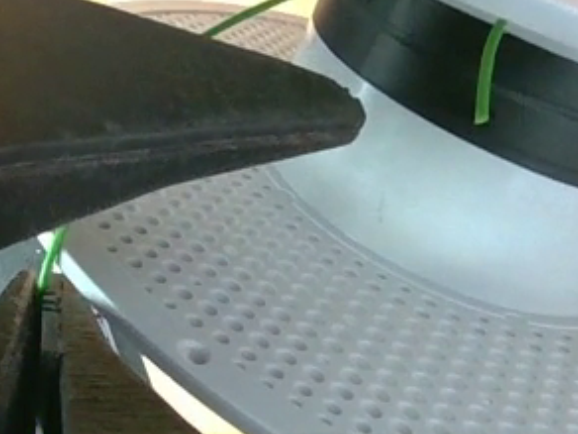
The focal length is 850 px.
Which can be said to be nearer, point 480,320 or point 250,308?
point 250,308

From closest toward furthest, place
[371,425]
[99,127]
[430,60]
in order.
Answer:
[99,127]
[371,425]
[430,60]

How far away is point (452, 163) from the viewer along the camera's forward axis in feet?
0.522

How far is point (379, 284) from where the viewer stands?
16.0cm

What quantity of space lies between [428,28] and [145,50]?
56 millimetres

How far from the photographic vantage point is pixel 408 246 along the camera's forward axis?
0.164 m

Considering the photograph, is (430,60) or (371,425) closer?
(371,425)

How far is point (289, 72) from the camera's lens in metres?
0.134

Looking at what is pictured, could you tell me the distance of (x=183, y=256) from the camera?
0.144 metres

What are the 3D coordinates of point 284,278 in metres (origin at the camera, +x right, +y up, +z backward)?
(-0.001, -0.010, -0.150)

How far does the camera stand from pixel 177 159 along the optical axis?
0.343 ft

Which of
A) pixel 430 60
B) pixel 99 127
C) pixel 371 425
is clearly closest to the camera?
pixel 99 127

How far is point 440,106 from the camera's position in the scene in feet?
0.514

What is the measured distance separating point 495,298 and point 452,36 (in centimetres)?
4.7

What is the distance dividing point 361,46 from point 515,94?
2.8cm

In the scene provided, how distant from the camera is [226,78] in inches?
4.80

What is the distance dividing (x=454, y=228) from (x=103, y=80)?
3.07 inches

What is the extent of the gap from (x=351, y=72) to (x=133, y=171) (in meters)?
0.075

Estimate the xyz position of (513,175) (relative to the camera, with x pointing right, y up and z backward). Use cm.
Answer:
(3.7, 0.7, -15.9)

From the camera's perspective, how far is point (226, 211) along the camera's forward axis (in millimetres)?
161

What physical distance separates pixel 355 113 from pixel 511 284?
5.0 cm

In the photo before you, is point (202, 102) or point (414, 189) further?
point (414, 189)

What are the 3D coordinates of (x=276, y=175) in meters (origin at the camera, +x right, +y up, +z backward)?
(-0.003, 0.008, -0.176)
